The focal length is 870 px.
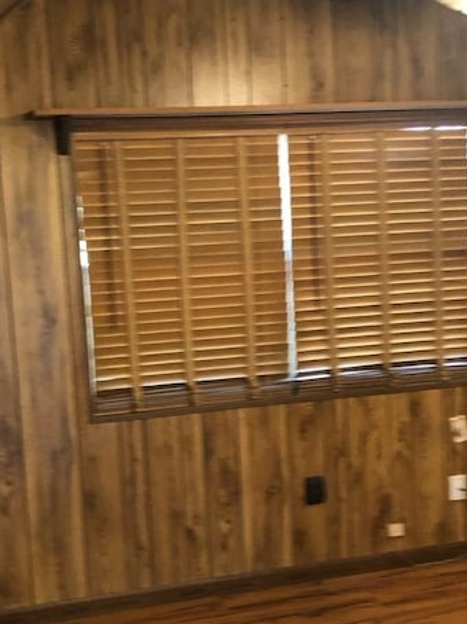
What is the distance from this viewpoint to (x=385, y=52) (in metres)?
3.82

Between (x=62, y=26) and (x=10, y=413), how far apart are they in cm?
150

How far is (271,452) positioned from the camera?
146 inches

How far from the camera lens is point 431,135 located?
12.8 ft

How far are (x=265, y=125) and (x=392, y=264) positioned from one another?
822 millimetres

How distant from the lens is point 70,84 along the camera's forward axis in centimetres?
340

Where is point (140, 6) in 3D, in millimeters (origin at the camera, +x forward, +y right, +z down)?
(3487, -365, -1192)

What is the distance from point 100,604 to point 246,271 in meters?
1.49

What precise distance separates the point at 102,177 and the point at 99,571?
1582 mm

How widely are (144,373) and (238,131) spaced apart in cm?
105

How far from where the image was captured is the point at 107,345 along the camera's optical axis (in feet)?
11.5

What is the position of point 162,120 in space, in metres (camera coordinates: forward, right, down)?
(3.49, -0.28, -0.75)

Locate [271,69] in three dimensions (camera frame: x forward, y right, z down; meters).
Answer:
(3.67, 0.15, -0.99)

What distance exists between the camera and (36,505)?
3414mm

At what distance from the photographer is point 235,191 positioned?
11.9 feet

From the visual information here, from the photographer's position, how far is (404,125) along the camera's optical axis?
151 inches

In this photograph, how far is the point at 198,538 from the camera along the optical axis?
3624 millimetres

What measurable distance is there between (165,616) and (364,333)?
1.47 meters
